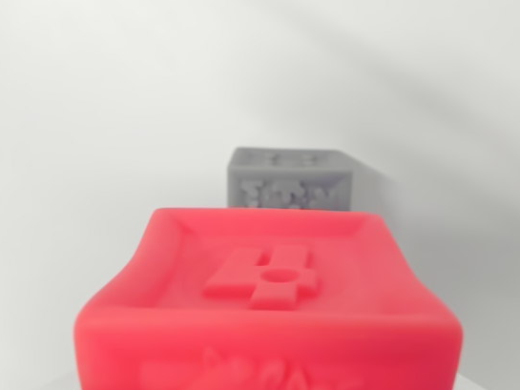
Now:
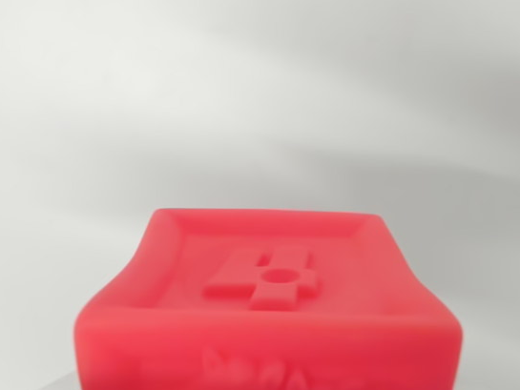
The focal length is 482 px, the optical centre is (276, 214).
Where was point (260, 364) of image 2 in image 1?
moved
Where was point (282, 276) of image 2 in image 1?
moved
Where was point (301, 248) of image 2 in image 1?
moved
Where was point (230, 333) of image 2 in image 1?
moved
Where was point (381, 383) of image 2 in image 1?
moved
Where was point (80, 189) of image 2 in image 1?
out of view
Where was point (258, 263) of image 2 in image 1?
moved
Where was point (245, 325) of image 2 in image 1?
moved
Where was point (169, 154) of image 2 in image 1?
out of view
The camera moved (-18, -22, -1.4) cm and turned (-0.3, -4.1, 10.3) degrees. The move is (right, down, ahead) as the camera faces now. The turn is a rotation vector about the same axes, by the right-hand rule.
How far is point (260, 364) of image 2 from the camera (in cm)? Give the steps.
Match in image 1: it moved, so can't triangulate
Estimated depth ≈ 7.1 cm
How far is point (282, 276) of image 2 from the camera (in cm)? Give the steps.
Match in image 1: it moved, so can't triangulate
Estimated depth ≈ 8.7 cm
